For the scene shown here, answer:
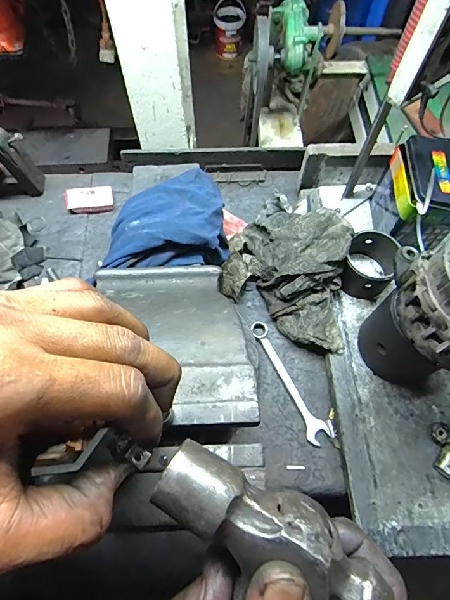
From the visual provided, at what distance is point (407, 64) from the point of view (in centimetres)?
38.1

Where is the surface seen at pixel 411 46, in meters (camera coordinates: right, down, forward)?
(0.192, -0.262, 0.369)

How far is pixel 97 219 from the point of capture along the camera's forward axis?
688mm

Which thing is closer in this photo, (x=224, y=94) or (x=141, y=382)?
(x=141, y=382)

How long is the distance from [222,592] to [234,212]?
624 mm

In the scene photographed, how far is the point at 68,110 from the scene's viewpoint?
1.218 metres

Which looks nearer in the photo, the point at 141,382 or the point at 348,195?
the point at 141,382

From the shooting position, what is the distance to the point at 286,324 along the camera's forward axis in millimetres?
562

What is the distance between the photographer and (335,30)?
2.512 ft

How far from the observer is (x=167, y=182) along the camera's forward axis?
516mm

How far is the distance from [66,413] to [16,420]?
0.015m

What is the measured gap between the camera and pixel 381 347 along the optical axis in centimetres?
47.0

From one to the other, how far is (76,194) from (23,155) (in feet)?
0.338

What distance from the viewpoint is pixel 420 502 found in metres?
0.460

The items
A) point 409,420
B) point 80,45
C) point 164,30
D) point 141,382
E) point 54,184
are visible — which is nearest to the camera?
point 141,382

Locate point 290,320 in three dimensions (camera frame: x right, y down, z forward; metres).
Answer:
(0.103, 0.032, 0.559)

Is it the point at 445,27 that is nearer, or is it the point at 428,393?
the point at 445,27

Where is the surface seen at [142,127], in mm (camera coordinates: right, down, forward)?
(-178, -376, 775)

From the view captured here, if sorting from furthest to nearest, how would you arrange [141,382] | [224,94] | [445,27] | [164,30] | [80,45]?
[224,94], [80,45], [164,30], [445,27], [141,382]

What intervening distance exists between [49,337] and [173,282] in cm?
27.9

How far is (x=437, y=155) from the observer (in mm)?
533

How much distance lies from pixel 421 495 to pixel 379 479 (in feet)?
0.176

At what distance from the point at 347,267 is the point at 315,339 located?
0.395 feet
